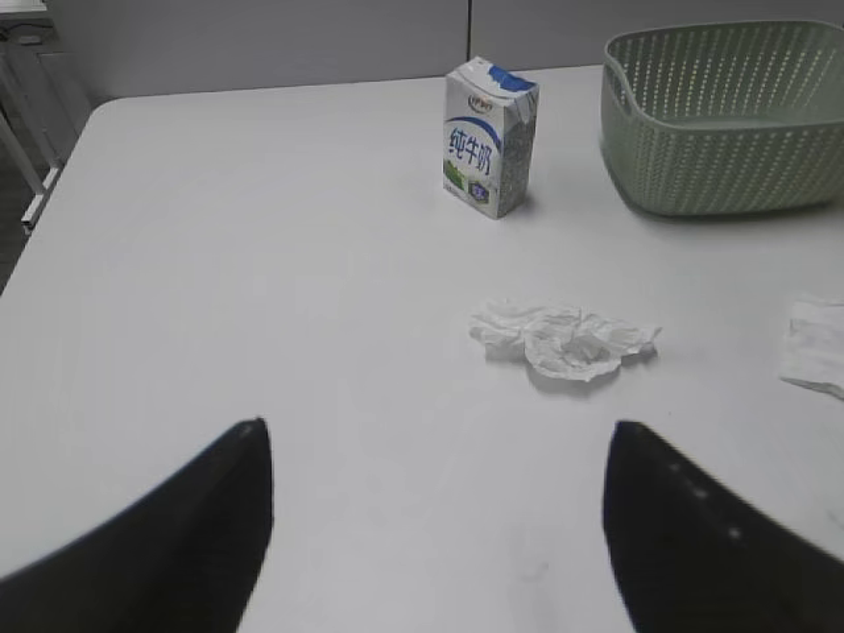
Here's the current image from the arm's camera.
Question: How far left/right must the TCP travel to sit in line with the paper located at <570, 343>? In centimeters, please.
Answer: Right by 9.0 cm.

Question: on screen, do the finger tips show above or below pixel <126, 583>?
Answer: Above.

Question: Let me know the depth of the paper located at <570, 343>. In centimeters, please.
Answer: Approximately 42.3 cm.

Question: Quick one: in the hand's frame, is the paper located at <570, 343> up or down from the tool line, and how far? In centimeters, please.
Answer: Down by 10.4 cm.

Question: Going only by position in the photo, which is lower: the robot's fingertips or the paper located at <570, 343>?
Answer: The robot's fingertips.

